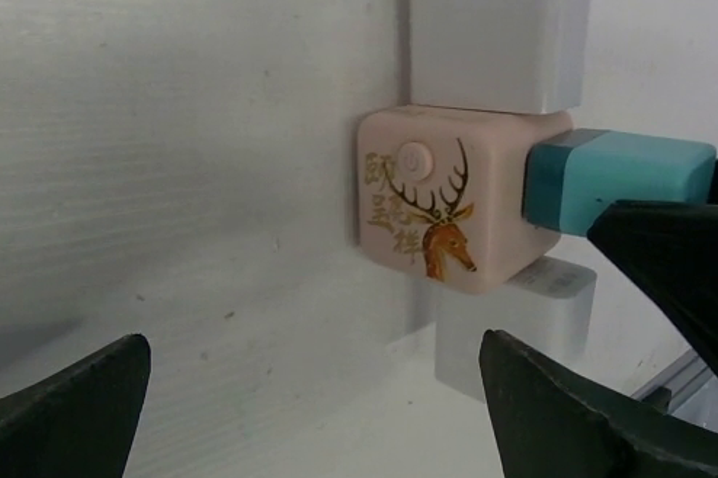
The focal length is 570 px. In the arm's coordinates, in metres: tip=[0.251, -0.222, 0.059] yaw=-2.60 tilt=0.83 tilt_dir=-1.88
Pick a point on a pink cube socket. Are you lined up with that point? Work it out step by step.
Pink cube socket: pixel (439, 207)
Going straight down, the gripper lands at: (219, 280)
Gap right in the image ~ 0.056 m
Gap up in the image ~ 0.025 m
Image right, in the arm's axes = (cos(yaw), sin(yaw)) = (cos(-2.60), sin(-2.60)) = (-0.857, -0.516)
Image up, in the arm's axes = (-sin(yaw), cos(yaw)) = (0.516, -0.857)
Move = gap right * image right + gap up * image up = 0.056 * (-0.857, -0.516) + 0.025 * (0.516, -0.857) = (-0.035, -0.050) m
New position = tip + move = (0.251, -0.222) + (-0.035, -0.050) = (0.216, -0.272) m
Distance to move = sqrt((-0.035)**2 + (-0.050)**2) = 0.061 m
Lined up (within 0.02 m)? 0.061 >= 0.02, so no
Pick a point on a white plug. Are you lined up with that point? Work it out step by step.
White plug: pixel (497, 16)
Going straight down, the gripper lands at: (219, 280)
Gap right in the image ~ 0.076 m
Gap up in the image ~ 0.082 m
Image right, in the arm's axes = (cos(yaw), sin(yaw)) = (cos(-2.60), sin(-2.60)) = (-0.857, -0.516)
Image up, in the arm's axes = (-sin(yaw), cos(yaw)) = (0.516, -0.857)
Move = gap right * image right + gap up * image up = 0.076 * (-0.857, -0.516) + 0.082 * (0.516, -0.857) = (-0.023, -0.109) m
New position = tip + move = (0.251, -0.222) + (-0.023, -0.109) = (0.228, -0.331) m
Distance to move = sqrt((-0.023)**2 + (-0.109)**2) = 0.111 m
Lined up (within 0.02 m)? 0.111 >= 0.02, so no
